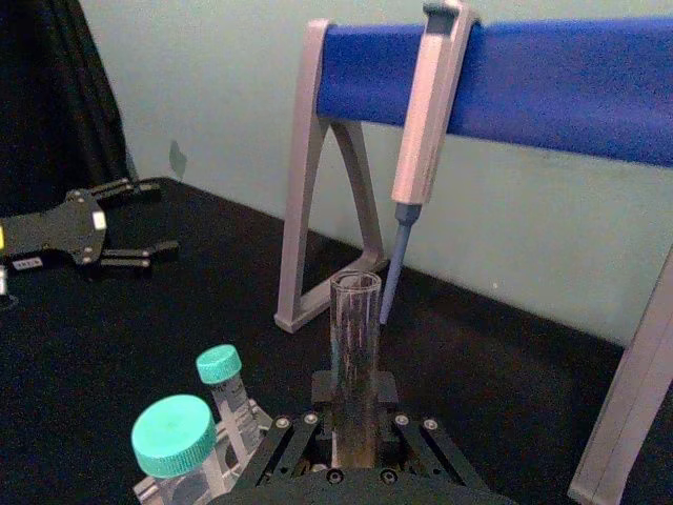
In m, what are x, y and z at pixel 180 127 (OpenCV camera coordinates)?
(-0.277, -0.226, 0.744)

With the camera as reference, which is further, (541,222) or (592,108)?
(541,222)

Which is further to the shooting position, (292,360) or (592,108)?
(292,360)

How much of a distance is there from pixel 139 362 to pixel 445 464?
1.138 feet

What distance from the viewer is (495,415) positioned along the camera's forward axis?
32.0 cm

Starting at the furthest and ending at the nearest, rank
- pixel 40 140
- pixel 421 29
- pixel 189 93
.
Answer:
pixel 40 140 → pixel 189 93 → pixel 421 29

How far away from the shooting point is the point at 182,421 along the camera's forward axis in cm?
18.1

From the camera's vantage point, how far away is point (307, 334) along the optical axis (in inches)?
16.23

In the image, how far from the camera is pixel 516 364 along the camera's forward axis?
0.36m

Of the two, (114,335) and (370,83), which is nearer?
(370,83)

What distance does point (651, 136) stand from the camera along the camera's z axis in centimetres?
20.4

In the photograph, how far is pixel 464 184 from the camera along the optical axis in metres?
0.42

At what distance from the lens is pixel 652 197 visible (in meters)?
0.32

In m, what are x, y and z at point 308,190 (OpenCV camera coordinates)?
(-0.023, -0.055, 0.370)

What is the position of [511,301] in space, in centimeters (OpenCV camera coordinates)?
(18.9, 5.2, 43.9)

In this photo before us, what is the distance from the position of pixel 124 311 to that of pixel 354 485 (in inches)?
17.00

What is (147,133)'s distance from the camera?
32.93 inches

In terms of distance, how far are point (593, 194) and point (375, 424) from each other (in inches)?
12.17

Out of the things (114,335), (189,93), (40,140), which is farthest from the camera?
(40,140)

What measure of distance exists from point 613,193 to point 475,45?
18.3 centimetres

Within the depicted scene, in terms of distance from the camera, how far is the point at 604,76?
0.21 m

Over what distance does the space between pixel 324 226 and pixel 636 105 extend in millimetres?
422

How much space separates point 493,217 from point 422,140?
191mm
